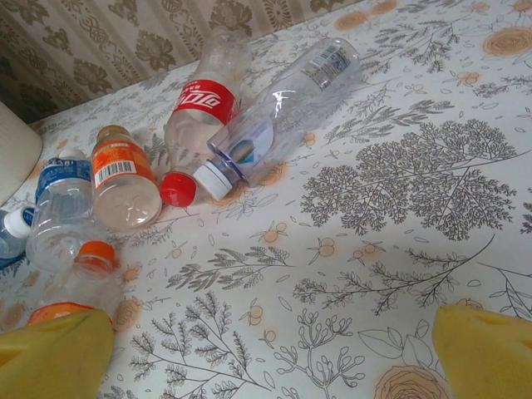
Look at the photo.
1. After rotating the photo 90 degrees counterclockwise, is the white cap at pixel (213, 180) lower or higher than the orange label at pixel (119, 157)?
higher
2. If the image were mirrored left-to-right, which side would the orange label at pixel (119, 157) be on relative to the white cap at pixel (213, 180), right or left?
right
